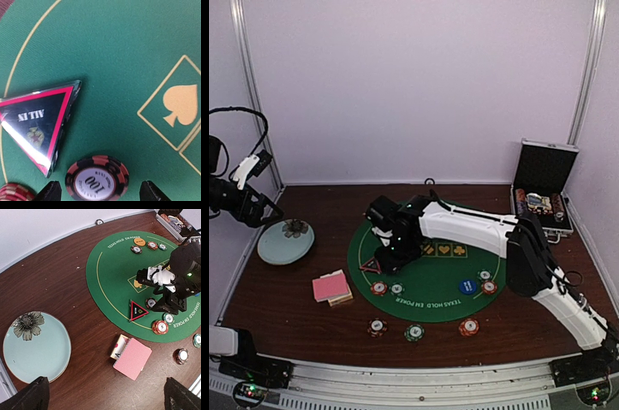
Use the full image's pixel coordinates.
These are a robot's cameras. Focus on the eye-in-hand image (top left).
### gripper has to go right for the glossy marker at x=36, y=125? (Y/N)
N.

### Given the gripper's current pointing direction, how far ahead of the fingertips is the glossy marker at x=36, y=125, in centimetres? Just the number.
1.6

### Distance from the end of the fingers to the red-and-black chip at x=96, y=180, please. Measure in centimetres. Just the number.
0.8

